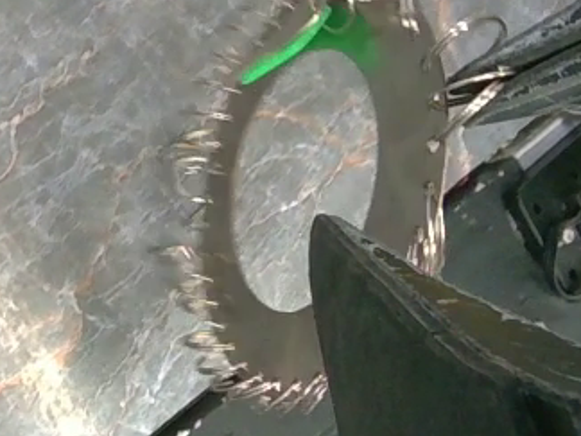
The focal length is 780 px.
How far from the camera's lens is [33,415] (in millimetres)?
276

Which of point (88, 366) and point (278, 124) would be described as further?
point (278, 124)

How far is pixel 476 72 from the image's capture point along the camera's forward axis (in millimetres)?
197

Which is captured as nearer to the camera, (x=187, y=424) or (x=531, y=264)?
(x=187, y=424)

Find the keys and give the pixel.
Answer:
(212,246)

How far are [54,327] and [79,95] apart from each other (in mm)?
93

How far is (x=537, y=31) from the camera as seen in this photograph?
0.624 feet

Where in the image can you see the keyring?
(411, 178)

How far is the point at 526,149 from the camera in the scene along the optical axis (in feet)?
1.512

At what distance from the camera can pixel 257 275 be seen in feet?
1.126

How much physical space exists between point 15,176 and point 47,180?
13 millimetres

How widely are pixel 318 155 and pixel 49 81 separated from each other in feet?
0.441

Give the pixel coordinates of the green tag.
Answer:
[289, 49]

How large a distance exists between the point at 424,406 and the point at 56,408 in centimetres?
21.4

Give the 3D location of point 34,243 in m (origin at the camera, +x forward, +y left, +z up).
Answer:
(0.285, 0.097, -0.010)

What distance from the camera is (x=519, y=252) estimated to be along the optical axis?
0.442 metres

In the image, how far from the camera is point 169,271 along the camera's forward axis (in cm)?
31.8

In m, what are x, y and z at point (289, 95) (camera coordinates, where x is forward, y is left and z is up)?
(0.369, 0.002, 0.057)

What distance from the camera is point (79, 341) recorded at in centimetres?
29.0
